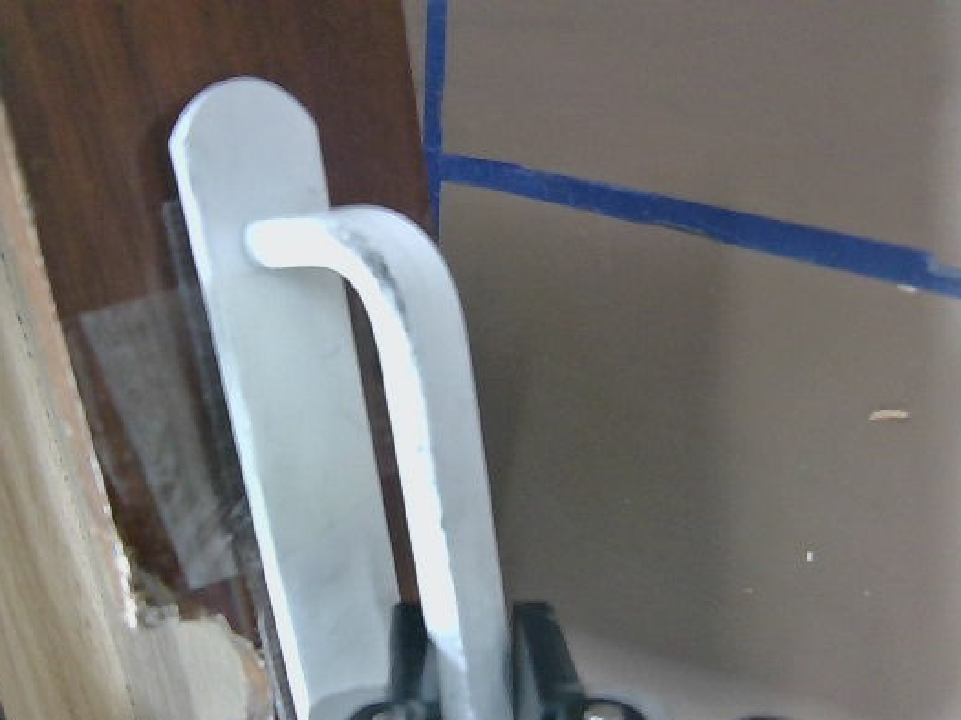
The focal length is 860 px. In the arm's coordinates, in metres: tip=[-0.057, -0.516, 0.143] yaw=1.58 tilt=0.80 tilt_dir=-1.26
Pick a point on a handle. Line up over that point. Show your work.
Handle: pixel (427, 460)
Going straight down, the gripper lands at: (808, 419)
Error right in the image ≈ 0.006 m (measured in the arm's xy plane; from this camera angle, the point appears left of the landing spot)
Error up in the image ≈ 0.046 m (measured in the arm's xy plane; from this camera angle, the point appears below the landing spot)
Image right, in the arm's axes = (cos(yaw), sin(yaw)) = (cos(1.58), sin(1.58)) = (-0.009, 1.000)
Image up, in the arm's axes = (-sin(yaw), cos(yaw)) = (-1.000, -0.009)
Move = error right * image right + error up * image up = 0.006 * (-0.009, 1.000) + 0.046 * (-1.000, -0.009) = (-0.046, 0.006) m
Goal = tip + move = (-0.057, -0.516) + (-0.046, 0.006) = (-0.103, -0.510) m
Distance to move = sqrt((-0.046)^2 + 0.006^2) = 0.046 m
Lined up to begin with (within 0.02 m)? 0.046 >= 0.02, so no
